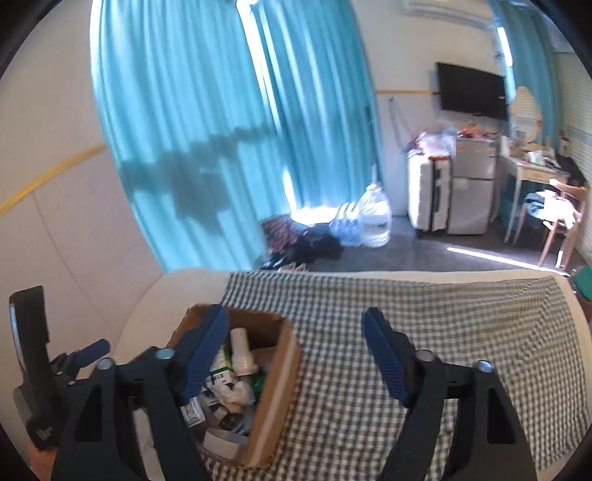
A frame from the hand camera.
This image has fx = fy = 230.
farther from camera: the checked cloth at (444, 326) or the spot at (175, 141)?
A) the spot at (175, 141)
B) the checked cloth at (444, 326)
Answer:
A
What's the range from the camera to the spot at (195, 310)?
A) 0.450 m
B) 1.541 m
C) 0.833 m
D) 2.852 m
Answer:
A
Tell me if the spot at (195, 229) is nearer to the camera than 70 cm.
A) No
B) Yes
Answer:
A
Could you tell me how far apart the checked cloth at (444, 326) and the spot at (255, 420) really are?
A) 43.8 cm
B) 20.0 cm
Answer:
A
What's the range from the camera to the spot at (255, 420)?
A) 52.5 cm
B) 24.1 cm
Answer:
B
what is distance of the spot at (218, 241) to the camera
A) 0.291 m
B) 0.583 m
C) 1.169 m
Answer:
C
